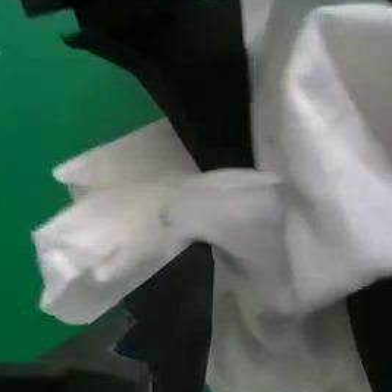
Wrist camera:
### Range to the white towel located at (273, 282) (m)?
0.112m.

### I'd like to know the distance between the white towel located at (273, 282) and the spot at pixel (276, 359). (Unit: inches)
0.9in.

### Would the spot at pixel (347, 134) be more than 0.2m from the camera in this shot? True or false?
False.

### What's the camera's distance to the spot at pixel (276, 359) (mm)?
121mm.

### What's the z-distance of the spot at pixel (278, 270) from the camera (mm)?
111mm.

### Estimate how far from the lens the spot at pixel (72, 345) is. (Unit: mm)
63mm.

